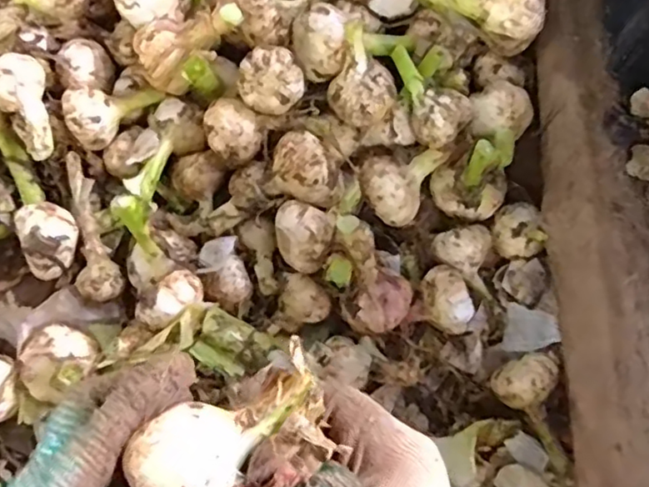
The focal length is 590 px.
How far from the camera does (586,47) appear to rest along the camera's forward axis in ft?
1.413

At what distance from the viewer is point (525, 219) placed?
1.542 ft

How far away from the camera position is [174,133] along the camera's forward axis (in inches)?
19.18

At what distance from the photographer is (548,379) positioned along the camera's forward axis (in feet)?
1.415

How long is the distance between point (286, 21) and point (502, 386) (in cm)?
33.1

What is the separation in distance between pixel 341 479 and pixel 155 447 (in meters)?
0.073

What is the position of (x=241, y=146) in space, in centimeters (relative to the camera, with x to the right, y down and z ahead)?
(-6.5, -7.6, 46.0)

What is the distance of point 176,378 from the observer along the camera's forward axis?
251 millimetres

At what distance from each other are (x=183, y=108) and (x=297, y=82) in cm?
10.3

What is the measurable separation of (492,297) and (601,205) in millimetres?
114

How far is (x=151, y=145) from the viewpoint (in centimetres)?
48.3

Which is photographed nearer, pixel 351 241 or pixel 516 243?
pixel 351 241

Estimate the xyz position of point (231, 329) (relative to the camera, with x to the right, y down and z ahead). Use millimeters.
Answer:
(-67, 62, 437)

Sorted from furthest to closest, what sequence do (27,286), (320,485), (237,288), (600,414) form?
(27,286) > (237,288) > (600,414) > (320,485)

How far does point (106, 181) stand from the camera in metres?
0.501

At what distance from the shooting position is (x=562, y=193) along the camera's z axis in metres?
0.432

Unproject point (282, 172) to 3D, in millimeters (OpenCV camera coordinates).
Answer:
(-31, -54, 442)

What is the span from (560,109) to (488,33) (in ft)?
0.271

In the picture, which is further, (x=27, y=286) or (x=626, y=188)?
(x=27, y=286)

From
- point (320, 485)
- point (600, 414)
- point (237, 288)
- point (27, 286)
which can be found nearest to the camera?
point (320, 485)

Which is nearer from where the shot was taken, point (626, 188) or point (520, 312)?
point (626, 188)

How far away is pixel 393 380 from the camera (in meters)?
0.479

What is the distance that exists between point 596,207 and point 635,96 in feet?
0.306
